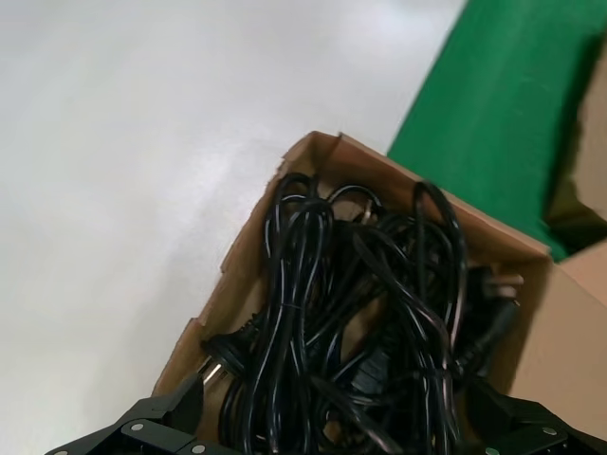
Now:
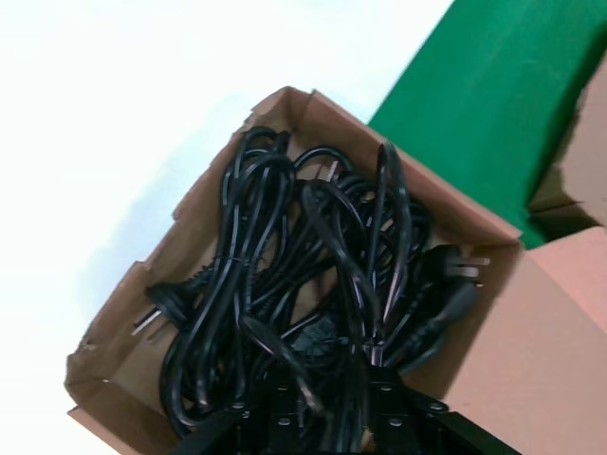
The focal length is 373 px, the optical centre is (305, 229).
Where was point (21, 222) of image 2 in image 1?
[64, 288]
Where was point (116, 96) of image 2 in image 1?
[143, 153]
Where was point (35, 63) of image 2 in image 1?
[63, 129]
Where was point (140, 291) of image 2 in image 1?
[196, 345]
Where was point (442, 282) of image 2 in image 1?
[483, 303]
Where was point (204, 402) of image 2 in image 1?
[276, 451]
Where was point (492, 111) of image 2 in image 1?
[499, 131]
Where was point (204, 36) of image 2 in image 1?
[221, 87]
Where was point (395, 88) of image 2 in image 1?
[407, 119]
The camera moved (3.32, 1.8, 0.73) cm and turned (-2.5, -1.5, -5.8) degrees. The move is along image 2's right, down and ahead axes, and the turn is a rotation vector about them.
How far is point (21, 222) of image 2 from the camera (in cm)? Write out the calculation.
Match in image 1: (64, 288)
Lens distortion: small
With the camera's turn undone = (64, 288) rotated by (2.5, 1.5, 5.8) degrees = (75, 247)
Shift in x = 75 − 21 = 54 px
Pixels from centre = 75 − 305 = -230 px
Depth = (focal length × move right − pixels from centre × move ahead) / shift = (373 × 3.32 − (-230) × 0.73) / 54 = (1238.36 − (-167.9)) / 54 = 1406.26 / 54 = 26.0 cm
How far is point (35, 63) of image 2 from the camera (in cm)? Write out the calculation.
Match in image 1: (63, 129)
Lens distortion: small
With the camera's turn undone = (63, 129) rotated by (2.5, 1.5, 5.8) degrees = (85, 90)
Shift in x = 85 − 35 = 50 px
Pixels from centre = 85 − 305 = -220 px
Depth = (focal length × move right − pixels from centre × move ahead) / shift = (373 × 3.32 − (-220) × 0.73) / 50 = (1238.36 − (-160.6)) / 50 = 1398.96 / 50 = 28.0 cm
